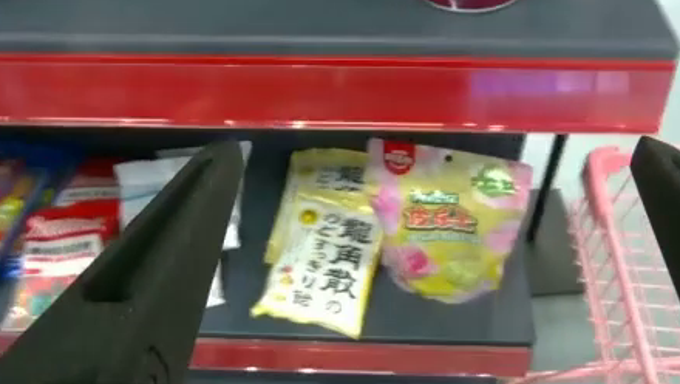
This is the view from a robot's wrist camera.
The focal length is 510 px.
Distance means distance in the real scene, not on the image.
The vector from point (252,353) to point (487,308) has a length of 29.1 cm.
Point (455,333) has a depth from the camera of 59.2 cm.
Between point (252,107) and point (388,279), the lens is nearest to point (252,107).
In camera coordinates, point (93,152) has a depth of 84.0 cm.
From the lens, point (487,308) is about 60.3 cm away.
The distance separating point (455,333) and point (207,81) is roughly 43.6 cm.
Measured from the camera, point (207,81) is 28.2 cm away.
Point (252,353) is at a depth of 64.1 cm.
